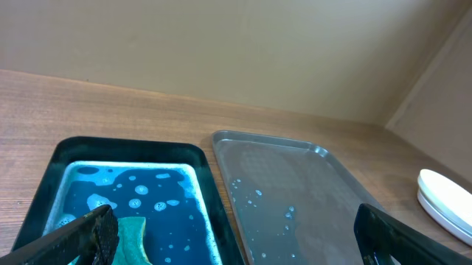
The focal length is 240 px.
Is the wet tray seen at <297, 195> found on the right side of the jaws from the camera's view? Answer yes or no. yes
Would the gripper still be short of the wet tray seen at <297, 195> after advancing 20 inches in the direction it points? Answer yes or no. no
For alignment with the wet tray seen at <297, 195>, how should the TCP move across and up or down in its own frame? 4.1 inches right, 8.0 inches down
